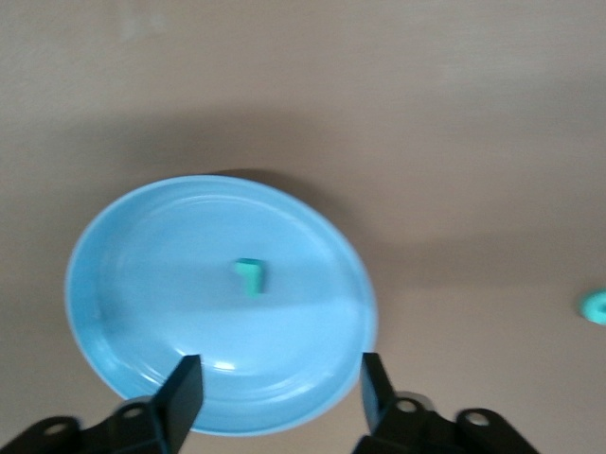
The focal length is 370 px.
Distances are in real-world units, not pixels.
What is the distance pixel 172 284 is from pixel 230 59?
147mm

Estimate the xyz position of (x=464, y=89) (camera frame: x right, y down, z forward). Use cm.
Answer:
(8.9, -8.0, 20.5)

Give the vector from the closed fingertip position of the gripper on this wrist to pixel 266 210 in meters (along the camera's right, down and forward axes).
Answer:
(-0.014, -0.075, 0.062)

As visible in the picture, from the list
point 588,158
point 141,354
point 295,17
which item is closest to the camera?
point 295,17

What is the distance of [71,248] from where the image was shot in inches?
9.61

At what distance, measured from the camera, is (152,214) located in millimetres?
226

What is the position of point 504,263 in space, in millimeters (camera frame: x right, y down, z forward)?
(133, 22, 244)

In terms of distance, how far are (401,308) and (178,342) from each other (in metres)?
0.163

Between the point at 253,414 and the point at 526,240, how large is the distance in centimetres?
23.1

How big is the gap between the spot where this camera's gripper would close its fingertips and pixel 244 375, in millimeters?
127

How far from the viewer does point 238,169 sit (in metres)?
0.224

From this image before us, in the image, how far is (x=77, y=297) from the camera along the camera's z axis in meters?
0.230

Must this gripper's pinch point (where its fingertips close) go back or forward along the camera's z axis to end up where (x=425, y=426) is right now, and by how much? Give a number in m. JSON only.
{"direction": "back", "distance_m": 0.060}

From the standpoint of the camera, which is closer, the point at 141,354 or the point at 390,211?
the point at 390,211

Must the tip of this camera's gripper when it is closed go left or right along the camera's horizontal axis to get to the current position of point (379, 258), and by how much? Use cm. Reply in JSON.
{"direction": "right", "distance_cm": 5.9}

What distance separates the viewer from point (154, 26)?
195 mm

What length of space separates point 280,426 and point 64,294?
18.2 centimetres

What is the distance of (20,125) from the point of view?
0.215 metres

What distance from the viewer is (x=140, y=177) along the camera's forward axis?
22.6 cm

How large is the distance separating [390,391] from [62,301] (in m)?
0.244

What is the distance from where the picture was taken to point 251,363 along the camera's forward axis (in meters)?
0.273

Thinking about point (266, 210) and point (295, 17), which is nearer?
point (295, 17)

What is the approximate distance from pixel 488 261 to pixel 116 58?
0.845 ft

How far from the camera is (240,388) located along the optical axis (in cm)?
27.9

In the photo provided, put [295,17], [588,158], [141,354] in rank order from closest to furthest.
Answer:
[295,17] → [588,158] → [141,354]

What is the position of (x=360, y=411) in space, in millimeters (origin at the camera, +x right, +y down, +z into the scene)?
(44, 146, 295)
